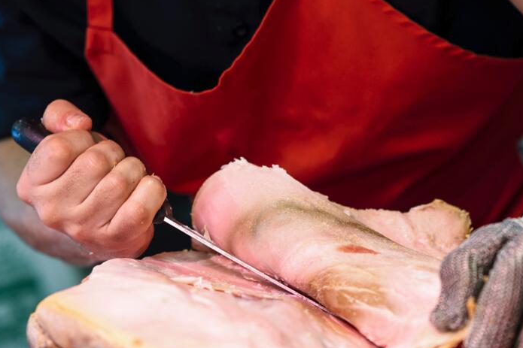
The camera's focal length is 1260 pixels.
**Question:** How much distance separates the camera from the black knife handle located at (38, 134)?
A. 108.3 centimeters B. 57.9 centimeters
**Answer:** A. 108.3 centimeters

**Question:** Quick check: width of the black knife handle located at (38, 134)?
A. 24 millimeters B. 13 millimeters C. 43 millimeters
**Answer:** A. 24 millimeters

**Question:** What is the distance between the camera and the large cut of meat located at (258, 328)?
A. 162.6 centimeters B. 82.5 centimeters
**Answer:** B. 82.5 centimeters

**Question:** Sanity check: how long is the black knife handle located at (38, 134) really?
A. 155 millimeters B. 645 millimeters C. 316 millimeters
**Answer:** A. 155 millimeters

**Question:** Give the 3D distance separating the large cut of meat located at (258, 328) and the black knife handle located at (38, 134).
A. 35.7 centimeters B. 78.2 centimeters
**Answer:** A. 35.7 centimeters

